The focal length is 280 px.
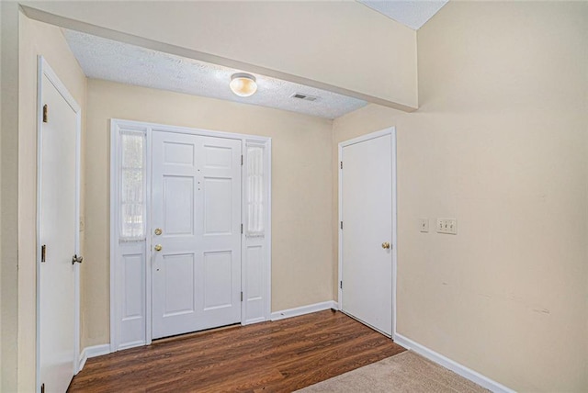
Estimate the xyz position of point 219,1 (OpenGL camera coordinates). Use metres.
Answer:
(-0.44, 1.14, -1.62)

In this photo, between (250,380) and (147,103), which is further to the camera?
(147,103)

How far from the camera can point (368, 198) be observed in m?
3.13

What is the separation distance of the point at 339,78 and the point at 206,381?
2.50 meters

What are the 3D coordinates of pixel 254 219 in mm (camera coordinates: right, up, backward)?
(-456, -274, -3225)

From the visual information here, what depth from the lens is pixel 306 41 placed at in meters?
1.90

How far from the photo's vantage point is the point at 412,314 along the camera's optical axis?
257 centimetres

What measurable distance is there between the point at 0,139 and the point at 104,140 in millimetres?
1421

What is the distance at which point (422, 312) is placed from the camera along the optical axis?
2.47 m

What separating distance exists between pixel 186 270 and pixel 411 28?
3.18 meters

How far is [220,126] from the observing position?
3.06 metres

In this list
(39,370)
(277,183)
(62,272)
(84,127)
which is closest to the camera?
(39,370)

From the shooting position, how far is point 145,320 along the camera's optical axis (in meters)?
2.65

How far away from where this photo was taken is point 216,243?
9.90ft

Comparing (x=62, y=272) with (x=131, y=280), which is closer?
(x=62, y=272)

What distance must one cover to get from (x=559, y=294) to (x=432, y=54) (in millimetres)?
2000

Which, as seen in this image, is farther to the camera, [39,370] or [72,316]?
[72,316]

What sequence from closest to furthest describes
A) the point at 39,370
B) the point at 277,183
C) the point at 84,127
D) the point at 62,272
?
1. the point at 39,370
2. the point at 62,272
3. the point at 84,127
4. the point at 277,183

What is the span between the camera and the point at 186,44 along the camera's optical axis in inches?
60.6

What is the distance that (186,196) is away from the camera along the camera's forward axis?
2.88 m

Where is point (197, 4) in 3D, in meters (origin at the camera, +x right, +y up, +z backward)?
(-0.55, 1.09, -1.56)

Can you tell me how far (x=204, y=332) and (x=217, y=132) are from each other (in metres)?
2.13

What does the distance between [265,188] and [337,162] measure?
3.43 feet
